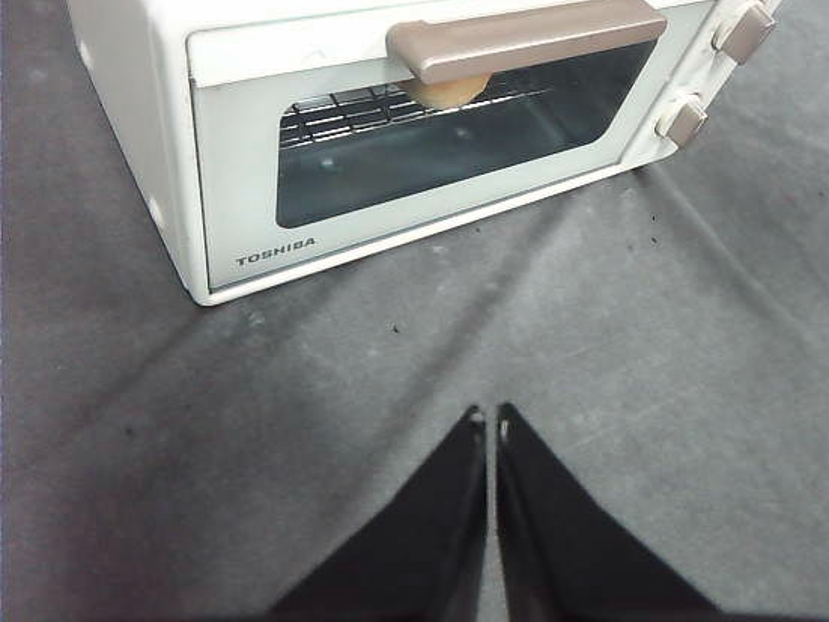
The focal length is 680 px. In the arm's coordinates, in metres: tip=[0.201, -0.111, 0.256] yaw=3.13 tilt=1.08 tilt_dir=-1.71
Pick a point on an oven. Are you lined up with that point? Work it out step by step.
Oven: pixel (166, 95)
Spot straight below the gripper: below the image
Gap right in the image ≈ -0.106 m
Gap up in the image ≈ 0.138 m
Image right, in the arm's axes = (cos(yaw), sin(yaw)) = (cos(3.13), sin(3.13)) = (-1.000, 0.012)
Image up, in the arm's axes = (-sin(yaw), cos(yaw)) = (-0.012, -1.000)
Move = gap right * image right + gap up * image up = -0.106 * (-1.000, 0.012) + 0.138 * (-0.012, -1.000) = (0.104, -0.139) m
New position = tip + move = (0.201, -0.111) + (0.104, -0.139) = (0.305, -0.250) m
Distance to move = sqrt(0.104^2 + (-0.139)^2) = 0.174 m
Lined up (within 0.02 m)? 0.174 >= 0.02, so no
